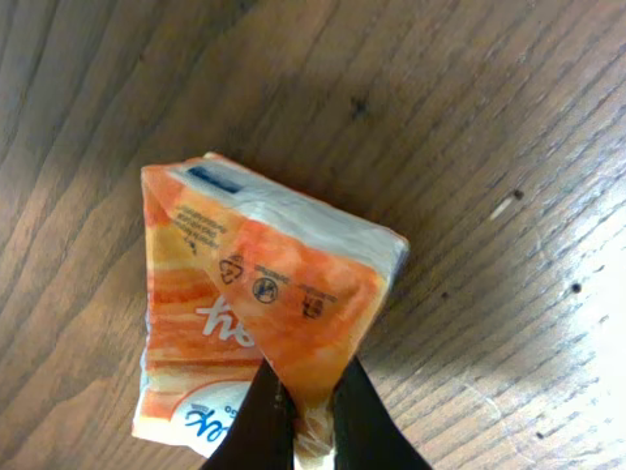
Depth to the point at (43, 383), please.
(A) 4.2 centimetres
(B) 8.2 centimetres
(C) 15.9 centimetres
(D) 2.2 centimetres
(C)
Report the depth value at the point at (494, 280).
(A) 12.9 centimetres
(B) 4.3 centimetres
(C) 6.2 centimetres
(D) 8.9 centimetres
(D)
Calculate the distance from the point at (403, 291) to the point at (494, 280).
1.9 centimetres.
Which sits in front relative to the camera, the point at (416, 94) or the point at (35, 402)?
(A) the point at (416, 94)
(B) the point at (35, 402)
(A)
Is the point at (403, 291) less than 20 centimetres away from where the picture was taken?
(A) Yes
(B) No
(A)
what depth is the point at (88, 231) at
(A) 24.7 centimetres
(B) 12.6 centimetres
(B)
